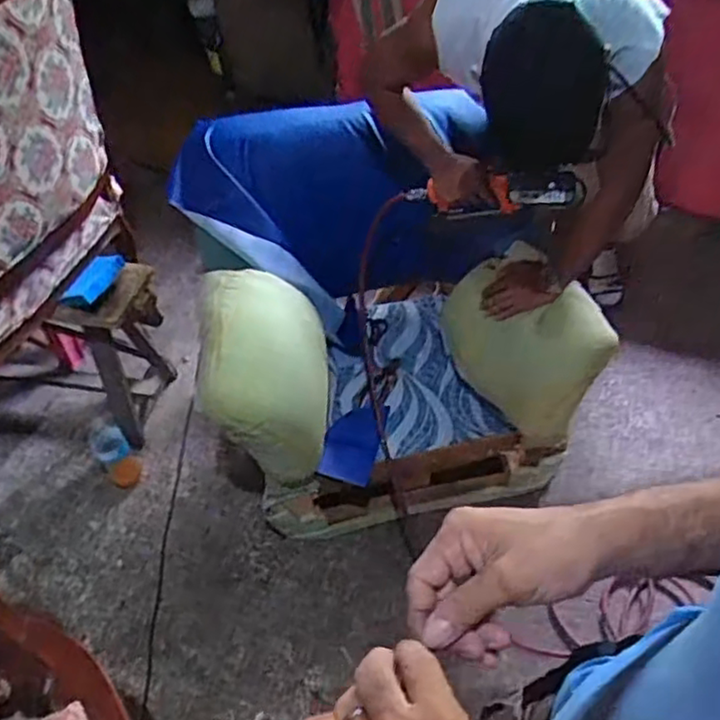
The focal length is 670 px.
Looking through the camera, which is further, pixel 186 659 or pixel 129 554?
pixel 129 554

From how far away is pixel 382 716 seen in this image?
33.4cm

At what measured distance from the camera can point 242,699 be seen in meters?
1.408

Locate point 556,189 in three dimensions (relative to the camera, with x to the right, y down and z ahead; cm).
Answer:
(29.9, -26.0, 101.3)

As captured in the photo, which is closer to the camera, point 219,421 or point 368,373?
point 219,421

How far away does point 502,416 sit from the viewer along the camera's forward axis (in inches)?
60.05

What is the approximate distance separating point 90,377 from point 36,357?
0.926 feet

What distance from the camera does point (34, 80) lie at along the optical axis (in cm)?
127.7

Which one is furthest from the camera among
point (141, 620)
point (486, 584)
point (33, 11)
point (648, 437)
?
point (648, 437)

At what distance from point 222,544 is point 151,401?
482 mm

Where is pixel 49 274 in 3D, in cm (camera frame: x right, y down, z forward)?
(-67.7, -18.6, 145.4)

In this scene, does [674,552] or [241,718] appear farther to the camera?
[241,718]

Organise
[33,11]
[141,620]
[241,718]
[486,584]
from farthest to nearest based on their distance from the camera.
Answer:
[141,620]
[241,718]
[33,11]
[486,584]

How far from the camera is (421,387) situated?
161.9 cm

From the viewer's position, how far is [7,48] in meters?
1.202

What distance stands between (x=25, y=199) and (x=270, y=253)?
51.0cm

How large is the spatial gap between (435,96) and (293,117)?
33.8 cm

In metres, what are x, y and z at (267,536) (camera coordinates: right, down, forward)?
(-0.228, 0.434, 1.637)

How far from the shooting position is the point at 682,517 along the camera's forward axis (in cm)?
41.9

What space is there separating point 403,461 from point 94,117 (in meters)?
1.041

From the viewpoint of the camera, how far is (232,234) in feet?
4.883

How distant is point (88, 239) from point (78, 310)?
20.4 centimetres

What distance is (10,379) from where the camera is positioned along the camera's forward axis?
75.19 inches
